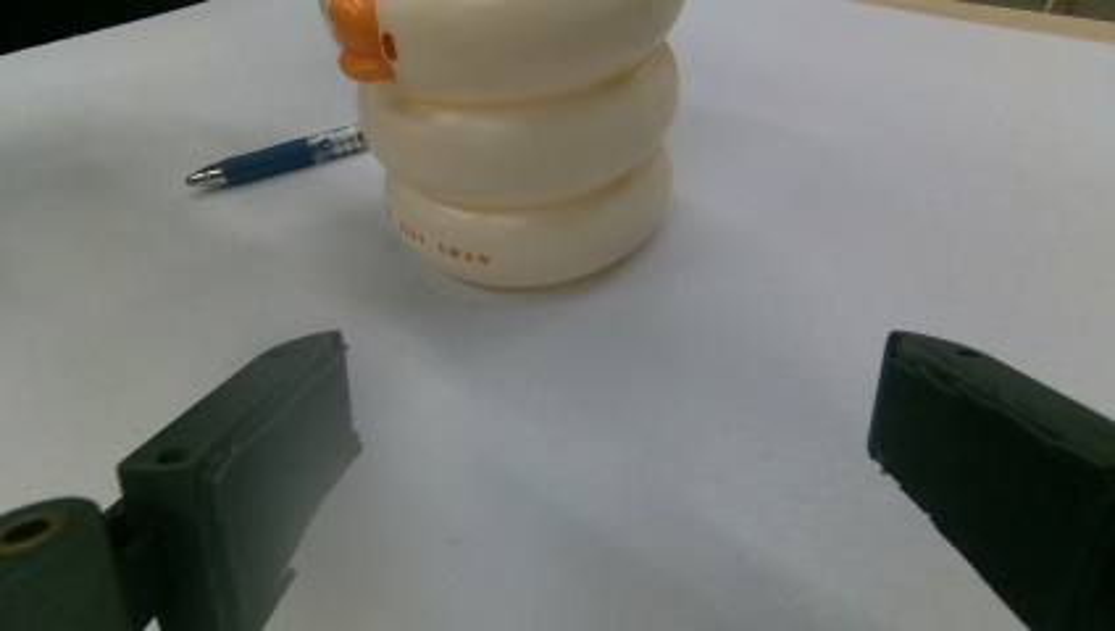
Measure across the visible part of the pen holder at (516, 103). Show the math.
True size ~ 8.7 cm
Opposite edges: (369, 143), (664, 143)
Apparent size = 664 - 369 = 295 px
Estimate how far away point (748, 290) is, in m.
0.185
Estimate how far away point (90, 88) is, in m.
0.348
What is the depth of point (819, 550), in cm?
12.6
